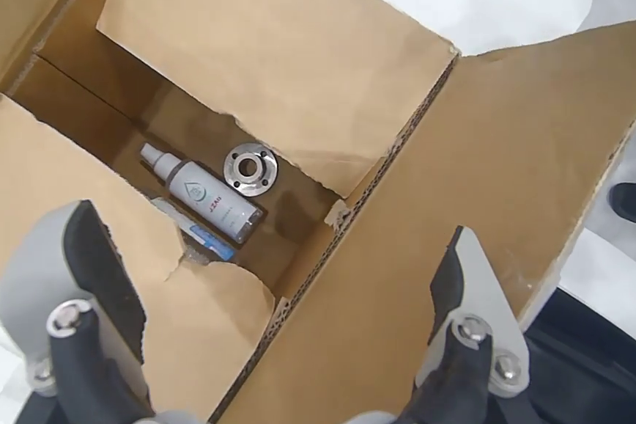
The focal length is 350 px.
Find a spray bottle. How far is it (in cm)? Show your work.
Position in the image: (204, 196)
Edge pixels: (142, 149), (253, 230)
Size in the image = √((253 − 142)² + (230 − 149)²) = 137 px
True size ≈ 13.4 cm
Distance = focal length × true size ÷ size in the image = 350 × 13.4 ÷ 137 = 34.2 cm
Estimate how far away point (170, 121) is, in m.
0.375
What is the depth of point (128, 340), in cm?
9.5
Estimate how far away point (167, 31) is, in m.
0.242
